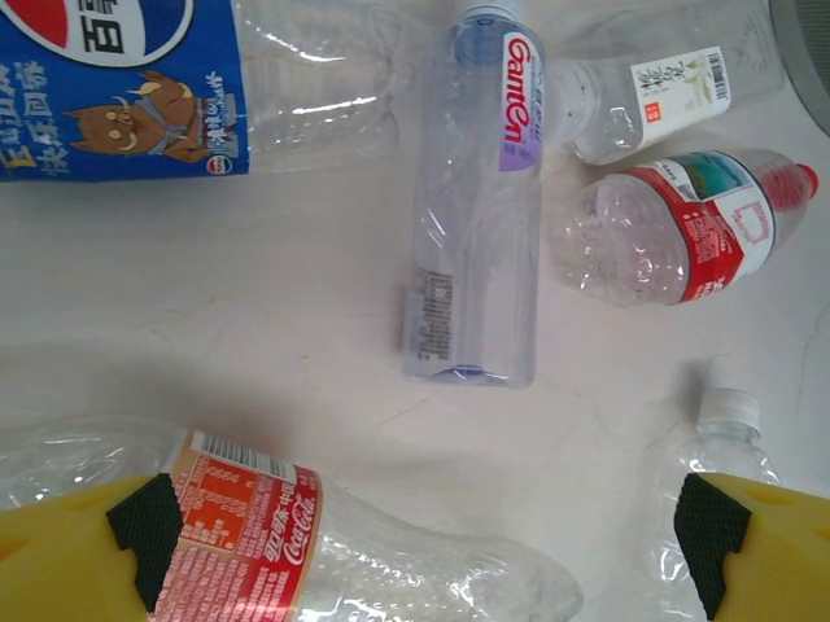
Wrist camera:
Query: Estimate the left/right move needed to align the gripper with the red cap.
Result: 268 millimetres right, more or less.
Query: Estimate the left/right move needed to align the gripper with the white-labelled bottle at (x=471, y=305).
Result: 20 millimetres right, more or less.
Query: Would the white-labelled bottle at (x=471, y=305) remain out ahead of the end effector after it moves 220 millimetres forward? (Y/N)
Result: N.
Query: Depth of the red cap from the viewer?
Result: Roughly 347 millimetres from the viewpoint.
